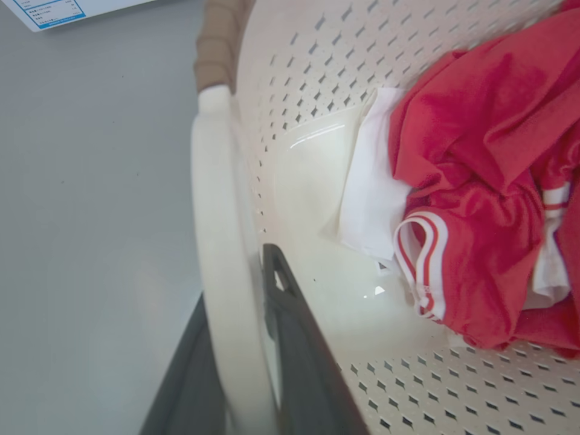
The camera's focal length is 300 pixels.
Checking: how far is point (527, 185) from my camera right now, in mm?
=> 188 millimetres
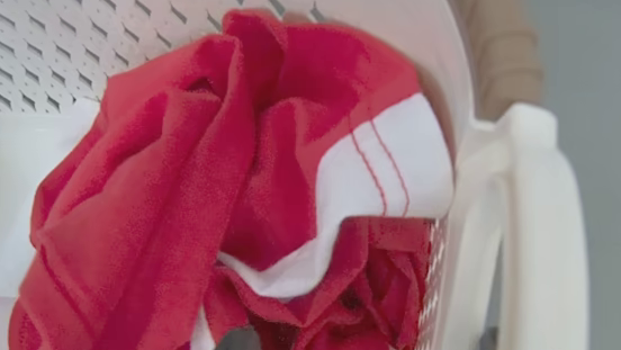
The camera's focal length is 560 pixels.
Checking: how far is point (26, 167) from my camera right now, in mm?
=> 249 millimetres
